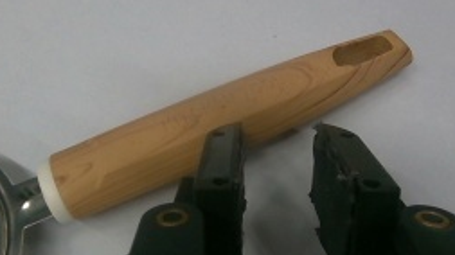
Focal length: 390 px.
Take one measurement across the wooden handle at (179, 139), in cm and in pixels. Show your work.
Real size ≈ 12.0 cm
Endpoints: (45, 195), (406, 45)
Apparent size = √((406 - 45)² + (195 - 45)²) = 391 px
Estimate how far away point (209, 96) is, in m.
0.117
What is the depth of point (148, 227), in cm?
6.8
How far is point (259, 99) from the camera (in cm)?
11.7
